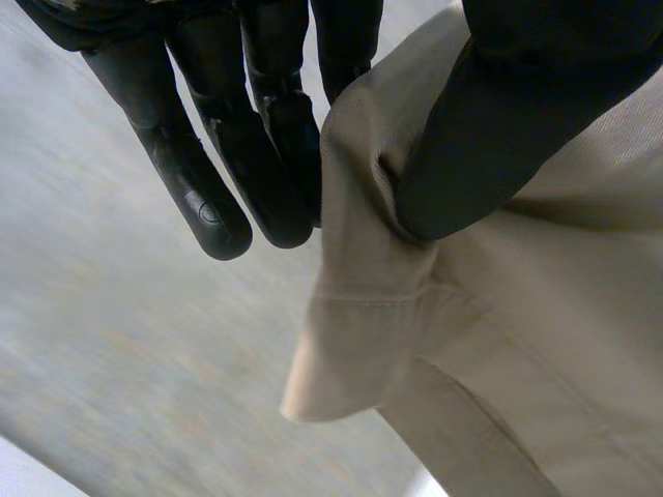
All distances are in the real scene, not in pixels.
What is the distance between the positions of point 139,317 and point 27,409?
0.756 ft

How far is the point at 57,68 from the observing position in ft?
2.456

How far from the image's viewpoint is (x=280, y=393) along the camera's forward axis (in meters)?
0.746

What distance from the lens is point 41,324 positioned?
699 mm

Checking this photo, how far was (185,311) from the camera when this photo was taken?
29.08 inches

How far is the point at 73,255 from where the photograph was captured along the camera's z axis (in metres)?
0.720

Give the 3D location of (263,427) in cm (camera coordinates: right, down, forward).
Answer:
(-12.5, 31.8, 73.4)

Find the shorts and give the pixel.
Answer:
(518, 343)

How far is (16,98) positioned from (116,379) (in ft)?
1.772

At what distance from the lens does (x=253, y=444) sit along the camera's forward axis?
0.728 meters

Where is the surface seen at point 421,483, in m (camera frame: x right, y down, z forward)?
(0.167, 0.437, 0.763)

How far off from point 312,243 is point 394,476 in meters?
0.466

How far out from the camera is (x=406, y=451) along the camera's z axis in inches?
30.14

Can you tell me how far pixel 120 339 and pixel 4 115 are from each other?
0.455m

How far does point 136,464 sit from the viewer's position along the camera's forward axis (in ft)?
2.284
